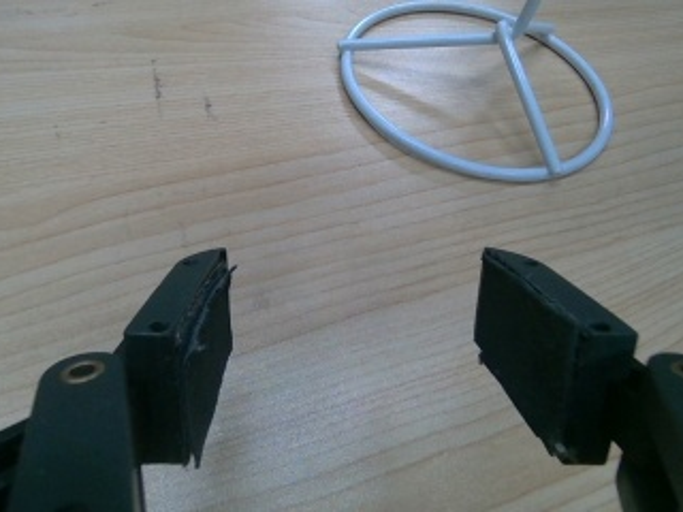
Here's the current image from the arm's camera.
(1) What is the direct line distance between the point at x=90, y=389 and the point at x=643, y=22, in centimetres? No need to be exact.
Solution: 36 centimetres
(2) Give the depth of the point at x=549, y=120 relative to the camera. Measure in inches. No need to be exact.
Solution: 9 inches
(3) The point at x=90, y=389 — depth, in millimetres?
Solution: 60 millimetres
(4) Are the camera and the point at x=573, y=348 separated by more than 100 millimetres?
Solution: no
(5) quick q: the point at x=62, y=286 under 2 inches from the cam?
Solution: no
